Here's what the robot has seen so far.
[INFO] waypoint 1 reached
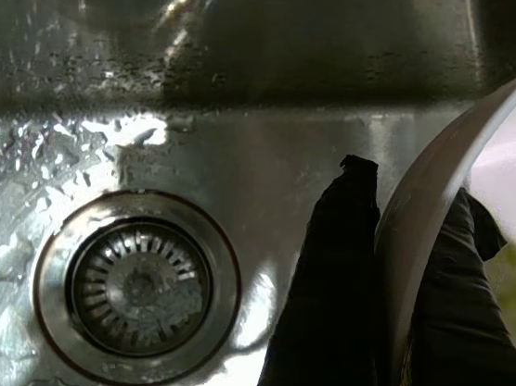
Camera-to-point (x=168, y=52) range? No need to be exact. 29 centimeters
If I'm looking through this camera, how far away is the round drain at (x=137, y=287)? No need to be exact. 37 centimeters
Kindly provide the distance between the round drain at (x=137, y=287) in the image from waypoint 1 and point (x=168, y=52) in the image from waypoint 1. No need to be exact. 15 centimeters
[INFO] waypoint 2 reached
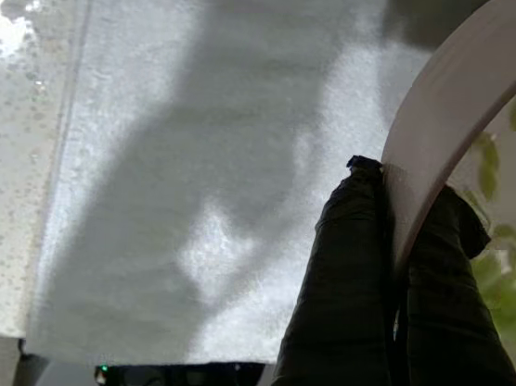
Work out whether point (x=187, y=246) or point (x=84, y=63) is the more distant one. point (x=187, y=246)
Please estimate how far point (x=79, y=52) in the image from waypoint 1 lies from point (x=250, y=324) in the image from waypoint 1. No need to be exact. 18 centimeters
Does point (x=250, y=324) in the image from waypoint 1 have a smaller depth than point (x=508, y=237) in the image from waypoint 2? nope
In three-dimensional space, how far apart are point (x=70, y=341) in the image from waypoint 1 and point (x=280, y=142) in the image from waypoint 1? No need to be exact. 17 centimeters
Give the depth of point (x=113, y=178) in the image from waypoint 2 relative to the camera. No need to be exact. 34 centimeters
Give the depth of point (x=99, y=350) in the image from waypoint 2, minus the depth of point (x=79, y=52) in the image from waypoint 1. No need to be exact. 8 centimeters
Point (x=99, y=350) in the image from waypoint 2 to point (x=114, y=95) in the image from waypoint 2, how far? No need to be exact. 15 centimeters
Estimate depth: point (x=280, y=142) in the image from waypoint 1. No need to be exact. 38 centimeters
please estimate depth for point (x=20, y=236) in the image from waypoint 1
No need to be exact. 35 centimeters
